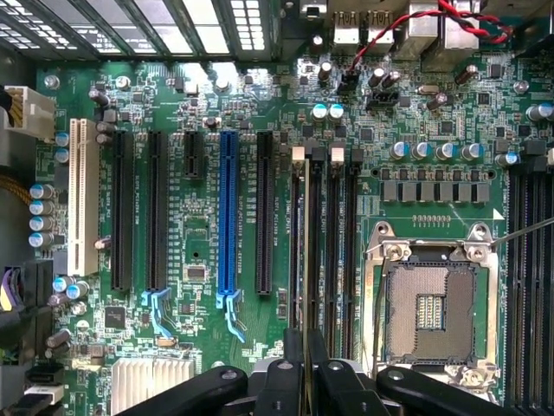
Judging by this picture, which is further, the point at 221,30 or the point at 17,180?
the point at 17,180

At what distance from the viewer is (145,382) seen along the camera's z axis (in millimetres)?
192

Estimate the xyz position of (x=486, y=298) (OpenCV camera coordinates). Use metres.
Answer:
(0.121, 0.050, 0.194)

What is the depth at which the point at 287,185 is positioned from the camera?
0.644 ft

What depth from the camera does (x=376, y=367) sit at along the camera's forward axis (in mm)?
192

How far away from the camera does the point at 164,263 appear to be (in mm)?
196

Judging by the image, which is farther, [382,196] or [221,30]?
[382,196]

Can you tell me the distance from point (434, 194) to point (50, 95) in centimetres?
23.0

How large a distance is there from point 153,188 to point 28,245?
8.2 cm

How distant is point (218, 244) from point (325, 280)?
0.06 metres

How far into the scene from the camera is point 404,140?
0.639 feet

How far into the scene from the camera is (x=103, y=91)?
0.20 meters

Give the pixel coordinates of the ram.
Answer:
(305, 243)

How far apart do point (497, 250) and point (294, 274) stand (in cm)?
11.7

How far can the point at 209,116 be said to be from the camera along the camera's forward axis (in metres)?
0.20

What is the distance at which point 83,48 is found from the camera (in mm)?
185

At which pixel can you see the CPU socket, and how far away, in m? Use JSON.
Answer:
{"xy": [430, 308], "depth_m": 0.194}

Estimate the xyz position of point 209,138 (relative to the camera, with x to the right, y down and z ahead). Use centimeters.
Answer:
(-3.8, -4.3, 19.7)
